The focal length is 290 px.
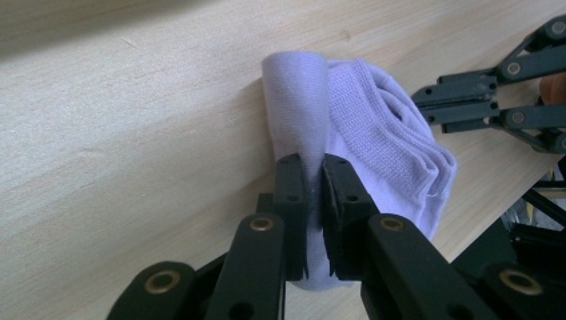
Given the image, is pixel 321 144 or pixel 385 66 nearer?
pixel 321 144

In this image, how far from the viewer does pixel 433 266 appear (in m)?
0.056

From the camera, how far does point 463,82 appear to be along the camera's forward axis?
16.2 cm

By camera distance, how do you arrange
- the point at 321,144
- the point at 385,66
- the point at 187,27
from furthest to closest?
the point at 385,66
the point at 187,27
the point at 321,144

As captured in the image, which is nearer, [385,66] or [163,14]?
[163,14]

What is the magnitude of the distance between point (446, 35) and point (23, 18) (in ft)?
0.680

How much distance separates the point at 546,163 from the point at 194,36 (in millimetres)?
273

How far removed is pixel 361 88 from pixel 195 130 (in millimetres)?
69

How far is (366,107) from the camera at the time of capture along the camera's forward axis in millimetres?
116

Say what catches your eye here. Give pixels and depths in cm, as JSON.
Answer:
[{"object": "sock", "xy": [373, 126], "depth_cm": 11.5}]

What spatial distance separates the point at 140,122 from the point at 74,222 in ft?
0.140

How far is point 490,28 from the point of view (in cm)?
19.6

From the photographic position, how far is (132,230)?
0.110 meters

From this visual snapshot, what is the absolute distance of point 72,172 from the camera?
4.02 inches

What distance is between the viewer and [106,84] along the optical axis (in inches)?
4.16

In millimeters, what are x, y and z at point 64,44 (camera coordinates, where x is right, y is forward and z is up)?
(-76, 100, 40)

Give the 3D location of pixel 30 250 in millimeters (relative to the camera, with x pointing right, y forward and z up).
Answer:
(-86, 98, -31)

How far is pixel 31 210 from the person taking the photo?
98 mm
